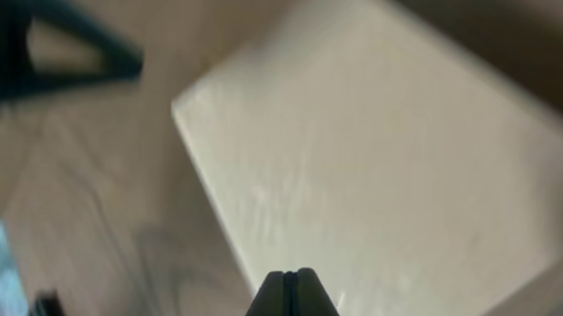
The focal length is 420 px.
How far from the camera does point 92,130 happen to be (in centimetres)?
68.3

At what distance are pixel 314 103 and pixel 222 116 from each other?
71 millimetres

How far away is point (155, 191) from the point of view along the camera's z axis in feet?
1.653

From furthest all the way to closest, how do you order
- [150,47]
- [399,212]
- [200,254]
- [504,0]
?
[150,47] → [200,254] → [504,0] → [399,212]

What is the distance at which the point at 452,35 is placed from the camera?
297 mm

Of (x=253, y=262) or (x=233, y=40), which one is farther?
(x=233, y=40)

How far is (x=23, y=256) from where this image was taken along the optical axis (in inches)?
28.94

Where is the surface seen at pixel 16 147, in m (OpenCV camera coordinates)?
(-0.522, -0.021, 0.832)

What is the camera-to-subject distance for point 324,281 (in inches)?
7.43

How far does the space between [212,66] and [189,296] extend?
257 mm

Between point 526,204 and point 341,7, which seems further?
point 341,7

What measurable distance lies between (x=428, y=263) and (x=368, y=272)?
0.085 feet

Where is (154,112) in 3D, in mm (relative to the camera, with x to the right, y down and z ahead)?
(-169, -60, 560)

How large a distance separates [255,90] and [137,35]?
49.1 centimetres

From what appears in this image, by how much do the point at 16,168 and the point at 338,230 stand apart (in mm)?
856

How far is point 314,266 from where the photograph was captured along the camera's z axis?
0.194 metres

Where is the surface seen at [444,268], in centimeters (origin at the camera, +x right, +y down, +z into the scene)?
(6.1, 4.2, 15.7)

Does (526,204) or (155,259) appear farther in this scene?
(155,259)

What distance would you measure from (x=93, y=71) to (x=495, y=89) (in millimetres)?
181

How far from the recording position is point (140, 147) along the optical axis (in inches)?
22.09

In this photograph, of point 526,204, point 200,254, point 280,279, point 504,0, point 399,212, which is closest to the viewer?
point 280,279

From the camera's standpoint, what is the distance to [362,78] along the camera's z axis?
21.0cm

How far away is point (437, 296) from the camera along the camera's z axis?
15.5cm
